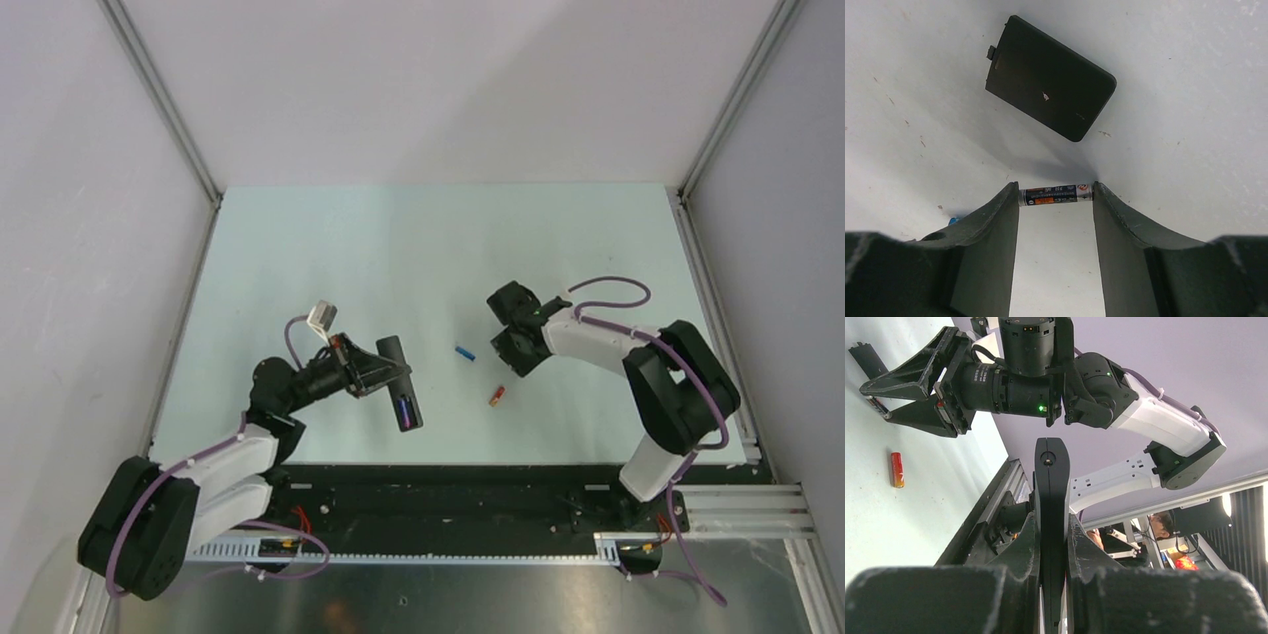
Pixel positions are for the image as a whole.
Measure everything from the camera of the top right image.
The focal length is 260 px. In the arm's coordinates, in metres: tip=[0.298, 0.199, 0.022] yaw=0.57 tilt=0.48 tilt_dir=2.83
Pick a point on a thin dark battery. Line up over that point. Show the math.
Thin dark battery: pixel (1055, 195)
Going straight down, the gripper lands at: (1057, 189)
Error right in the image ~ -0.001 m
Error up in the image ~ -0.001 m
Image right, in the arm's axes = (cos(yaw), sin(yaw)) = (cos(0.57), sin(0.57)) = (0.842, 0.540)
Image up, in the arm's axes = (-sin(yaw), cos(yaw)) = (-0.540, 0.842)
Move = error right * image right + error up * image up = -0.001 * (0.842, 0.540) + (-0.001) * (-0.540, 0.842) = (0.000, -0.001) m
Target = tip + move = (0.298, 0.199) + (0.000, -0.001) = (0.298, 0.198) m
Distance to move = sqrt(0.000**2 + (-0.001)**2) = 0.001 m
Already lined up (within 0.02 m)? 0.001 < 0.02, so yes
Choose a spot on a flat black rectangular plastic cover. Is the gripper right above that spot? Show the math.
Flat black rectangular plastic cover: pixel (1050, 77)
Going straight down, the gripper lands at: (1057, 189)
Error right in the image ~ -0.003 m
Error up in the image ~ 0.062 m
Image right, in the arm's axes = (cos(yaw), sin(yaw)) = (cos(0.57), sin(0.57)) = (0.842, 0.540)
Image up, in the arm's axes = (-sin(yaw), cos(yaw)) = (-0.540, 0.842)
Move = error right * image right + error up * image up = -0.003 * (0.842, 0.540) + 0.062 * (-0.540, 0.842) = (-0.036, 0.051) m
Target = tip + move = (0.298, 0.199) + (-0.036, 0.051) = (0.262, 0.250) m
Distance to move = sqrt((-0.036)**2 + 0.051**2) = 0.062 m
Lined up (within 0.02 m)? 0.062 >= 0.02, so no
